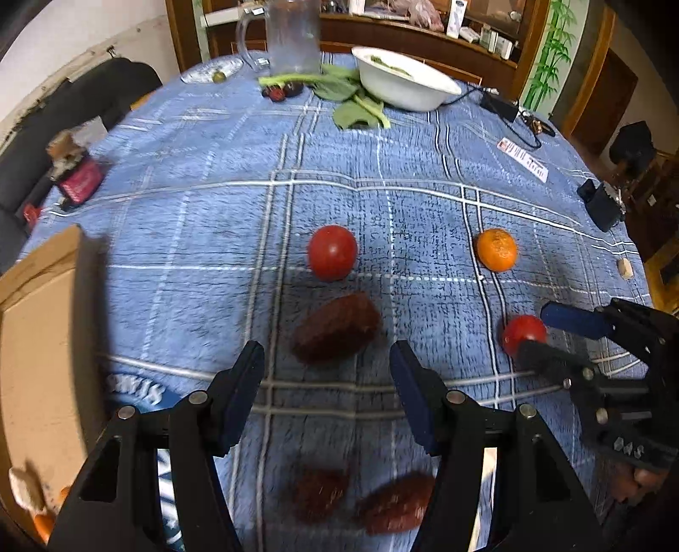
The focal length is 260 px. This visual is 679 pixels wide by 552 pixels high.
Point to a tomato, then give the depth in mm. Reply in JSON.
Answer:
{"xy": [332, 252], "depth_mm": 144}

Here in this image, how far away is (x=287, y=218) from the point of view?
17.9cm

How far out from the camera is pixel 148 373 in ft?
0.409

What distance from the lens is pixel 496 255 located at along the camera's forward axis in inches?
6.07

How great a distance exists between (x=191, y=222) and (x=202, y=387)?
120 mm

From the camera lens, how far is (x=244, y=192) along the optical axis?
0.190m

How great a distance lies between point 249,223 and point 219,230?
2.3 cm

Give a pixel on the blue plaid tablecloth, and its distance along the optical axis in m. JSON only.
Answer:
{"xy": [212, 212], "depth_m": 0.181}

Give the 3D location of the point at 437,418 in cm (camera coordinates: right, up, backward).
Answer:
(3.4, -4.3, -6.7)

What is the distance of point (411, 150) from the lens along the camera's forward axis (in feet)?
0.745

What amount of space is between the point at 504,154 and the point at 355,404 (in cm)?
33.8

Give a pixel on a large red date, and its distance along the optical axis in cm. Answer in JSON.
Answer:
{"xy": [337, 327], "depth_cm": 12.1}

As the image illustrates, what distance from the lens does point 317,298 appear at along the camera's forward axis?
15.3 centimetres

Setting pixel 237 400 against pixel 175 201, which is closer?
pixel 237 400

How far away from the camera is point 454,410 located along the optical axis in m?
0.067

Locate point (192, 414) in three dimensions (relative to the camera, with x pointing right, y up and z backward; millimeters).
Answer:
(-41, -41, -64)

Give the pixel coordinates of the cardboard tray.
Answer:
[38,339]

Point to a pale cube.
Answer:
[23, 488]

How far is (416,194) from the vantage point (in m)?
0.186

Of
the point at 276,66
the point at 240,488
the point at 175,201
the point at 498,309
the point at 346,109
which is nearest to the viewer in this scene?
the point at 240,488

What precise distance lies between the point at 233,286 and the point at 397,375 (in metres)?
0.107
